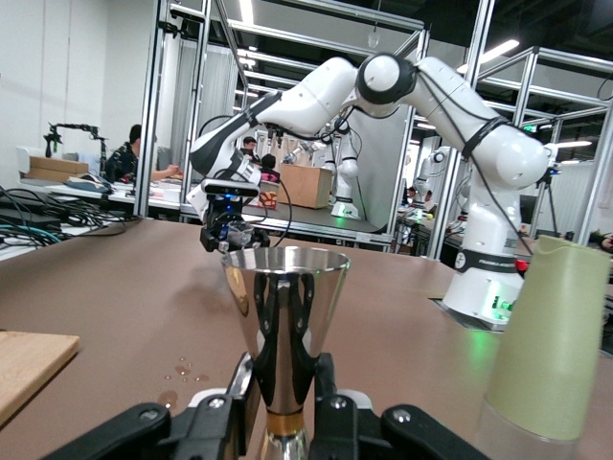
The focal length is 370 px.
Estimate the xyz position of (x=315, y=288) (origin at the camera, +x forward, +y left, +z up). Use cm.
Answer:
(12.2, -0.2, -1.8)

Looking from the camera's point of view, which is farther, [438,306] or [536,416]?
[438,306]

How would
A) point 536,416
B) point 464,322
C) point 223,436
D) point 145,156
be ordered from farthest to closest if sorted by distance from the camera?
point 145,156
point 464,322
point 536,416
point 223,436

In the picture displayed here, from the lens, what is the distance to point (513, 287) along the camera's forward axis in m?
0.79

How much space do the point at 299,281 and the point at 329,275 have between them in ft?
0.04

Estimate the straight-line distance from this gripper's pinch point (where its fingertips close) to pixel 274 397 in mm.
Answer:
27

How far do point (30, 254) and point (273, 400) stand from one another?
88.5 cm

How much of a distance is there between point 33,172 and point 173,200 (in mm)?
1050

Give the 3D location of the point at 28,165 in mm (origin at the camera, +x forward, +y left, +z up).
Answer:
(2378, 1823, 445)

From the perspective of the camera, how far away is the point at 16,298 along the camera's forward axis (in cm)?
57.1

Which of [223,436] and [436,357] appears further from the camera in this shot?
[436,357]

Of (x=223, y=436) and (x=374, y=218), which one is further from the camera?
(x=374, y=218)

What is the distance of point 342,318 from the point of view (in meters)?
0.71

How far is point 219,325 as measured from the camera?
59.2 centimetres

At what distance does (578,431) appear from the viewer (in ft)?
0.95

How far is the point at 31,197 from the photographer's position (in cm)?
112.9

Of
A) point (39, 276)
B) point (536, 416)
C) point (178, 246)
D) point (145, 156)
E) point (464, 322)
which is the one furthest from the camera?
point (145, 156)

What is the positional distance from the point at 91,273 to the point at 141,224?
609 mm

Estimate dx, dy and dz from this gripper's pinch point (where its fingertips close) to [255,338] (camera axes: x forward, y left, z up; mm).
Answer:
(-35, 9, 26)

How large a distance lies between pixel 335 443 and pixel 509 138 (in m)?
0.74

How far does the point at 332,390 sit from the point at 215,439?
4.8 cm

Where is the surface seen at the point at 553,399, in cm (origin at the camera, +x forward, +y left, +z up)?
(28.4, -18.8, -12.8)

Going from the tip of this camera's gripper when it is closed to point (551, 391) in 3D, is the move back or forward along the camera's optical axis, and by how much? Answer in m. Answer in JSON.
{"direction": "forward", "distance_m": 0.120}

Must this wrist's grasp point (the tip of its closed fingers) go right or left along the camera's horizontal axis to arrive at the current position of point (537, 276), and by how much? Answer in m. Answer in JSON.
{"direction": "right", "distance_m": 0.196}

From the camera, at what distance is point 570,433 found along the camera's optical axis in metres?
0.28

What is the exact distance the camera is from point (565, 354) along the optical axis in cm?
28.1

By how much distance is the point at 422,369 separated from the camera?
0.55m
